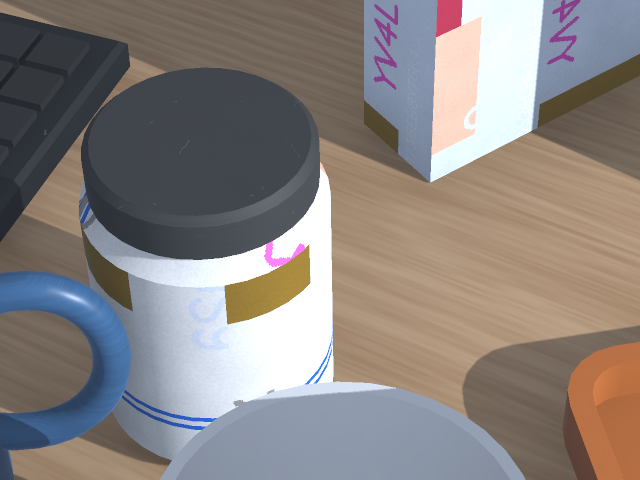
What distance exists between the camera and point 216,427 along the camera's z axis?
14.70 inches

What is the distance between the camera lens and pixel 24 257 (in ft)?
1.791

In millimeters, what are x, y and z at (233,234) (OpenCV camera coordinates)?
(-21, -1, 421)

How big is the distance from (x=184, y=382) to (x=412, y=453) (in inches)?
3.51

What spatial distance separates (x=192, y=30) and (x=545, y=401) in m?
0.206

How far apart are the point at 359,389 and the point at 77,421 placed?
0.111 meters

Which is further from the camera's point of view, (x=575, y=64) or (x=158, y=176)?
(x=575, y=64)

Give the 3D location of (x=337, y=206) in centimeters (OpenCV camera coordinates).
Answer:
(0.6, -1.1, 56.0)

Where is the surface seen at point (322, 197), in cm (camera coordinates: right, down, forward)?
(0.1, -1.1, 44.8)

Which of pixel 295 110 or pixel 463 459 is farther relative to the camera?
pixel 295 110

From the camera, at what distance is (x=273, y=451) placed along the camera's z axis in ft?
1.267

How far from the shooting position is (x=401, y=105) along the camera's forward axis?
0.560 meters

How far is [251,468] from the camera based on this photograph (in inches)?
15.17

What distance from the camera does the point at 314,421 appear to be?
38.4cm

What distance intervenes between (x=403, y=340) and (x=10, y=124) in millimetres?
149

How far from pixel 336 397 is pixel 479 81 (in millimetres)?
194

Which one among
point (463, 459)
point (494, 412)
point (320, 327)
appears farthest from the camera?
point (494, 412)

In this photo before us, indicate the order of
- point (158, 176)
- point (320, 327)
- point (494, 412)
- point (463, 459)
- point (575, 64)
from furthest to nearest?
point (575, 64), point (494, 412), point (320, 327), point (158, 176), point (463, 459)

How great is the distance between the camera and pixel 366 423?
385mm

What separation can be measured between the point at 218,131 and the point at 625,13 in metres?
0.192

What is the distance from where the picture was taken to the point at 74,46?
593 mm

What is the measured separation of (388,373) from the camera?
0.510 metres
